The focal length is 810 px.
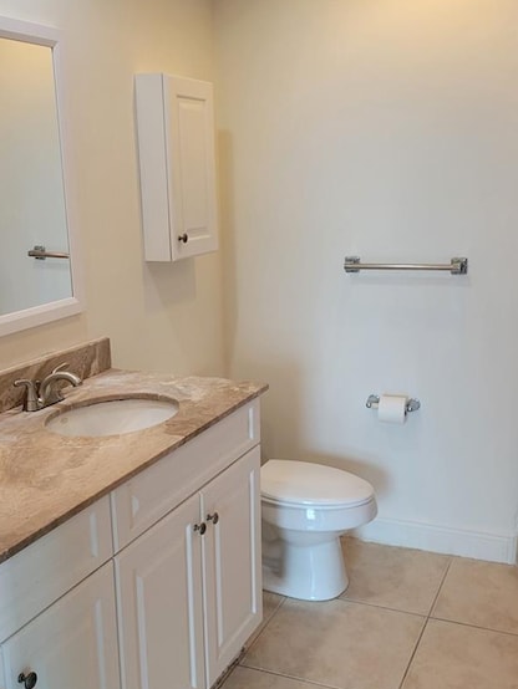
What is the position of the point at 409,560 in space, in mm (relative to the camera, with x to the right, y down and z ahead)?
(596, 858, 3165)

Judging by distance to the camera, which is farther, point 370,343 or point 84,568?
point 370,343

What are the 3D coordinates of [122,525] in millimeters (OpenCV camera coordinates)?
(-294, 390, 1706)

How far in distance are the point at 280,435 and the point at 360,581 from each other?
0.72 m

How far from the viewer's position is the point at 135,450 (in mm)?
1805

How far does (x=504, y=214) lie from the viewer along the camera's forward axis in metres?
2.92

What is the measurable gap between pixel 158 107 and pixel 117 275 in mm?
557

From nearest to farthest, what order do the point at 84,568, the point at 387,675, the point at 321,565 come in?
the point at 84,568
the point at 387,675
the point at 321,565

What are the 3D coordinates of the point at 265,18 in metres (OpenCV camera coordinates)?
(0.02, -1.22, 3.15)

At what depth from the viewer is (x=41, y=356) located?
2.29 meters

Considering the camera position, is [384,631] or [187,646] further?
[384,631]

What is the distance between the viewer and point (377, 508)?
10.6 ft

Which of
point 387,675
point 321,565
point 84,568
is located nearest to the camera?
point 84,568

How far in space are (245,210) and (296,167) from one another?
0.90ft

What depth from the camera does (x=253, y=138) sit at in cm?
325

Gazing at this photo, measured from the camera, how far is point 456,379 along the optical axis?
10.1ft

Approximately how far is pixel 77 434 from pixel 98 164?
2.85 ft

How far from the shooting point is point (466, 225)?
297 cm

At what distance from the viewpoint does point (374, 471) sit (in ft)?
10.8

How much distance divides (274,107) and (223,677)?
209 centimetres

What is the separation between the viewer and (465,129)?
2931 millimetres

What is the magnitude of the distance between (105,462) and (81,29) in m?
1.37
